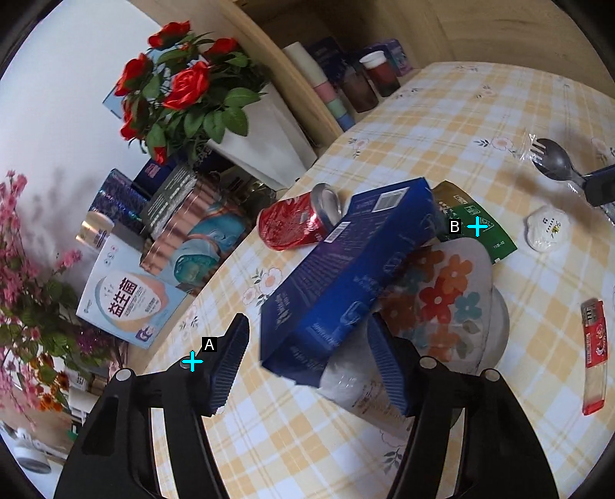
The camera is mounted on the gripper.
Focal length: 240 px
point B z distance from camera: 162 millimetres.
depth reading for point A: 71 millimetres.
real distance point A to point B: 216 millimetres.
